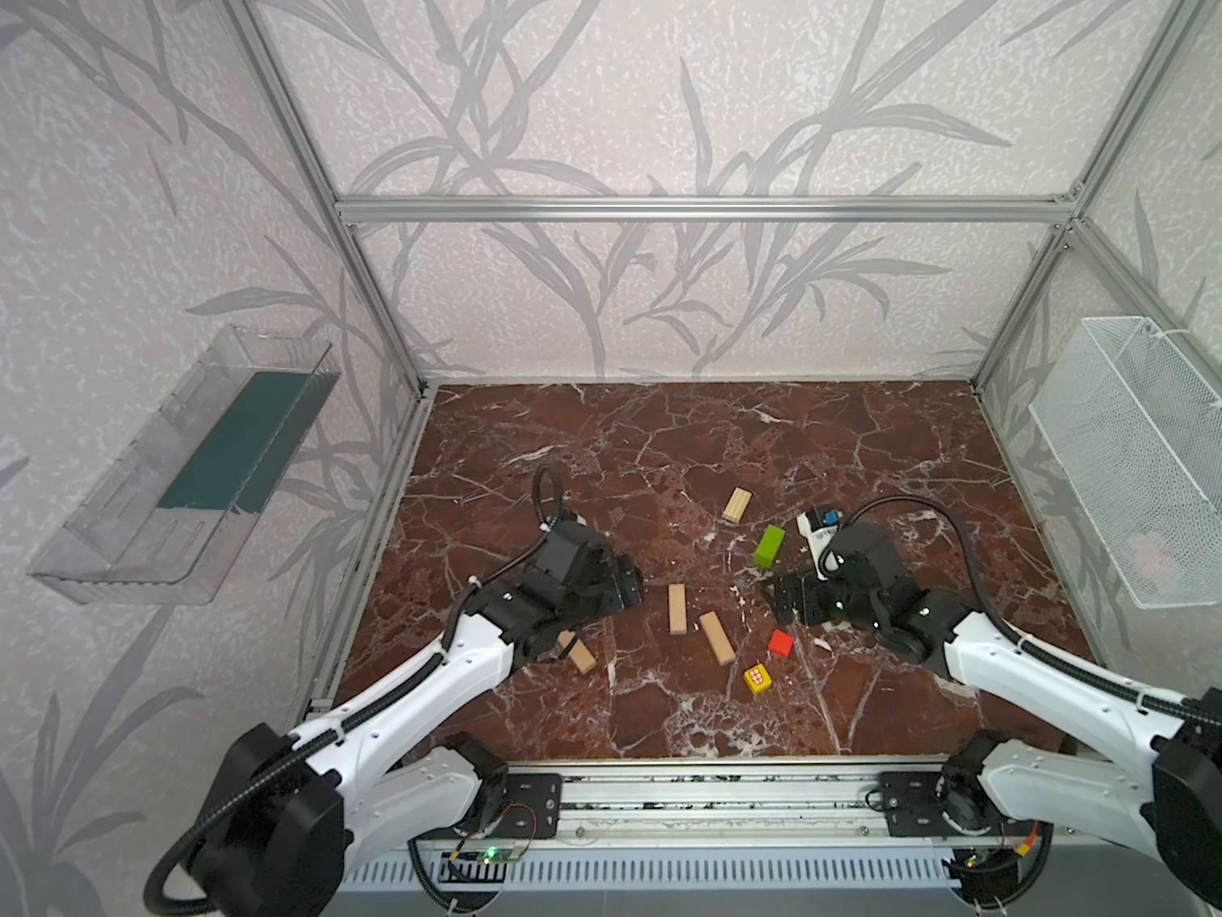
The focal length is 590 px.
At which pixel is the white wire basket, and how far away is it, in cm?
(1155, 507), 80.8 cm
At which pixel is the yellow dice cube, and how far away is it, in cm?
(758, 678), 84.0 cm
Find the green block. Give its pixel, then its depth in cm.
(769, 543), 97.8 cm
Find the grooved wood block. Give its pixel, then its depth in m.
(740, 497), 1.046 m
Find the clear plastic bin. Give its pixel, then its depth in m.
(160, 520), 0.648 m
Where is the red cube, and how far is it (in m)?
(781, 642), 0.887 m
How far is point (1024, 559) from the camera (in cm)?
98.5
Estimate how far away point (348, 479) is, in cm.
104.8
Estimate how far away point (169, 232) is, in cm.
67.8
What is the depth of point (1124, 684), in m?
0.47
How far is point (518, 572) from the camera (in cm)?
64.8
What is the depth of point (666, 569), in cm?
96.9
